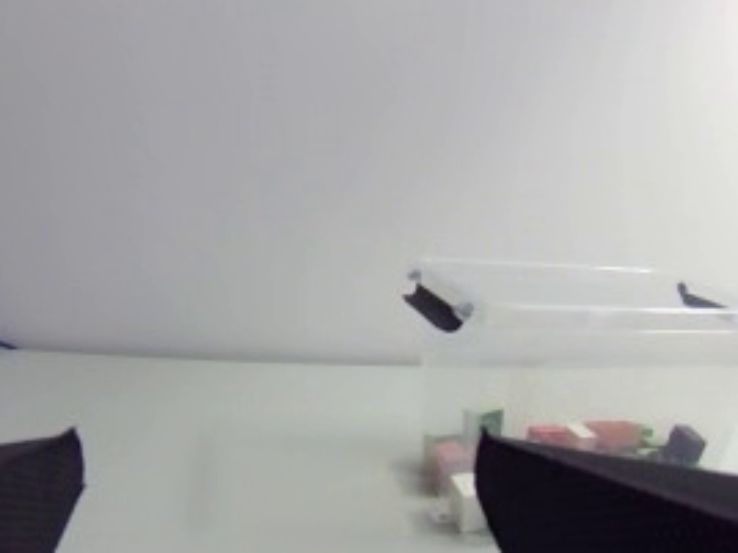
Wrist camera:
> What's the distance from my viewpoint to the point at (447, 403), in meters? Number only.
0.431
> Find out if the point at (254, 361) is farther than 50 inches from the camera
no
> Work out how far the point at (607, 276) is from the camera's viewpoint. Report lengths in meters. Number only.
0.566
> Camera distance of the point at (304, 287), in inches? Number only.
31.5
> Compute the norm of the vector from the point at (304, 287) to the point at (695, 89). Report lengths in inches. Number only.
26.3
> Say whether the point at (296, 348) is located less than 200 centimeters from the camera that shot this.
yes
